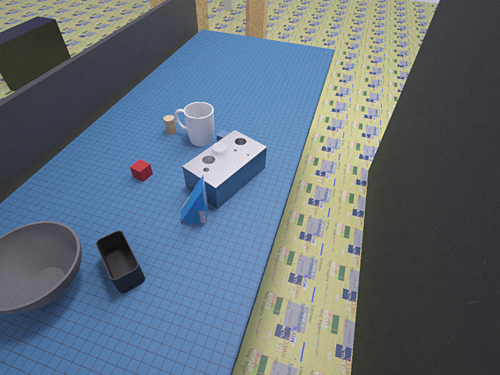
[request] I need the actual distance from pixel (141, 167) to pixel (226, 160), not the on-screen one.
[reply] 224mm
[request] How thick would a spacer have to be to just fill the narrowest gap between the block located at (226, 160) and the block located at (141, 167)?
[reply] 107mm
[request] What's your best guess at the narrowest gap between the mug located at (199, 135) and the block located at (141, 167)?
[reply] 151mm
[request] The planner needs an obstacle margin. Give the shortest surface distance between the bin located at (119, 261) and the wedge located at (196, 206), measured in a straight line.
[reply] 117mm
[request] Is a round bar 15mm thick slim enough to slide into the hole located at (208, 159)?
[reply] Yes
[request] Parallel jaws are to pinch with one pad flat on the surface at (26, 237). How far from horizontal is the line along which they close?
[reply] 21 deg
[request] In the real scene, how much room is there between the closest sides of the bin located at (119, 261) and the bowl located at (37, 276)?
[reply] 26mm
